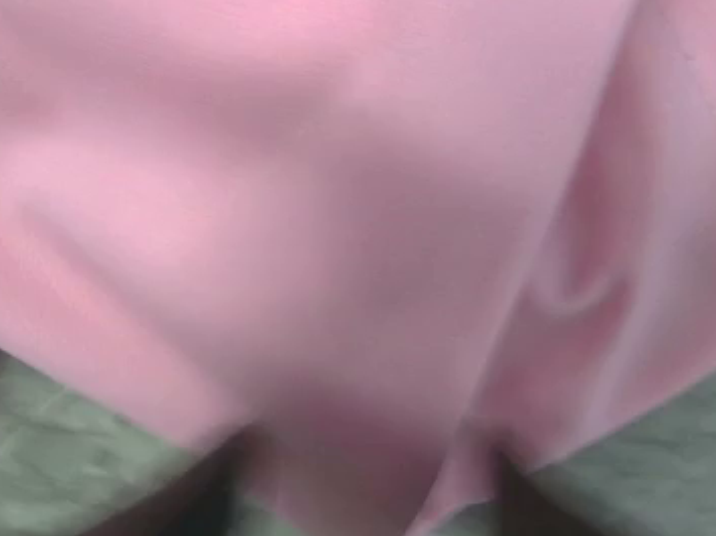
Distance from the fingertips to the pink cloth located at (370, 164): 5.7 cm.
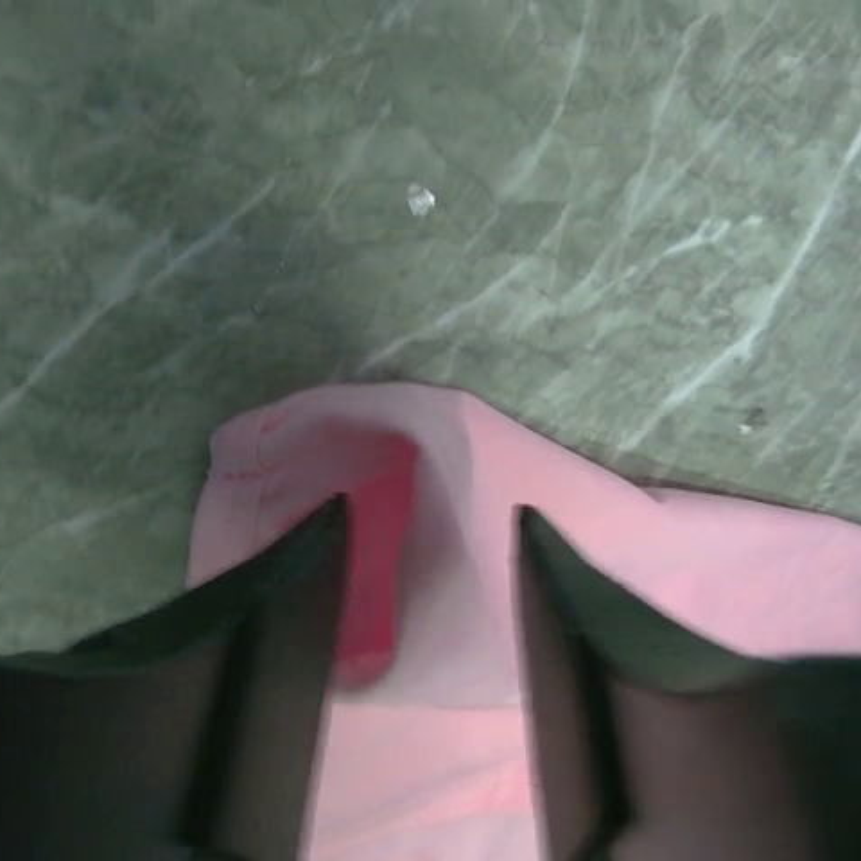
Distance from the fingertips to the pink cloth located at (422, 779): 16.2 cm.
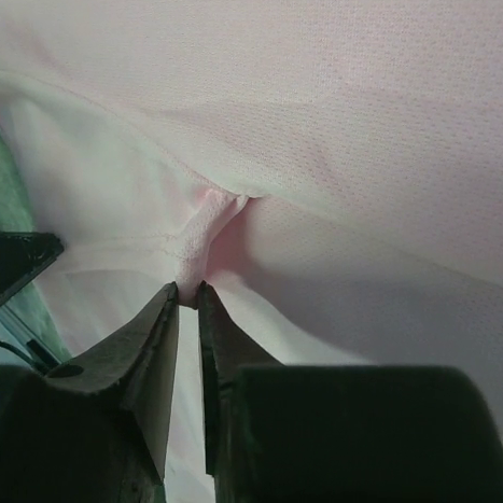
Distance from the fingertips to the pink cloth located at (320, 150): 7.1 cm.
